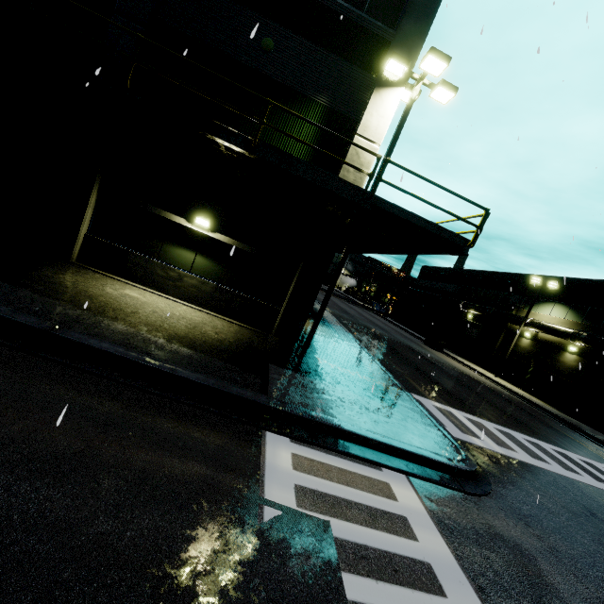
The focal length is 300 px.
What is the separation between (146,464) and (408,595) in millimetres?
3368

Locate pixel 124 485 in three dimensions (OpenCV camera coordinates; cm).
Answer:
(-194, 200, 330)

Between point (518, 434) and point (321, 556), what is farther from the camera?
point (518, 434)

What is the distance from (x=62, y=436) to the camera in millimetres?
3584

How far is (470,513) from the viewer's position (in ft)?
17.9

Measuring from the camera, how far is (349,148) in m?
10.2

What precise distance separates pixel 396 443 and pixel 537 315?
101ft

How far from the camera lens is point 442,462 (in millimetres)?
6348

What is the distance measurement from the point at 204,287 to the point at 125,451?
742cm

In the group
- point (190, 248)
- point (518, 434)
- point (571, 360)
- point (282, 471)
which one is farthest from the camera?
point (571, 360)

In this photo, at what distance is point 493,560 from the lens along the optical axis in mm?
4520

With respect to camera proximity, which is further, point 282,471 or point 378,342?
point 378,342

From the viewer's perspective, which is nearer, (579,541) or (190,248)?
(579,541)

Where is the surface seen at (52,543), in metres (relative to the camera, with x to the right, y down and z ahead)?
(-2.10, 2.03, 2.54)

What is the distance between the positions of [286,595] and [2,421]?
3.62 meters

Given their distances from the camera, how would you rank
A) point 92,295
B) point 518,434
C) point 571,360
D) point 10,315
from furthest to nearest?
1. point 571,360
2. point 518,434
3. point 92,295
4. point 10,315

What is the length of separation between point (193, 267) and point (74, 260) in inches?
150

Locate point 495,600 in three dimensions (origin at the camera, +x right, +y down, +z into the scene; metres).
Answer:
(2.45, 3.78, 3.82)

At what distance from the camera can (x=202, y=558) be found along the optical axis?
290cm

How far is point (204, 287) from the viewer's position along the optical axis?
35.0 feet

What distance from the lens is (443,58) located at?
343 inches

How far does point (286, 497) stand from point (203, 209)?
902cm

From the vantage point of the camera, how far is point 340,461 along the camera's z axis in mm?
5379
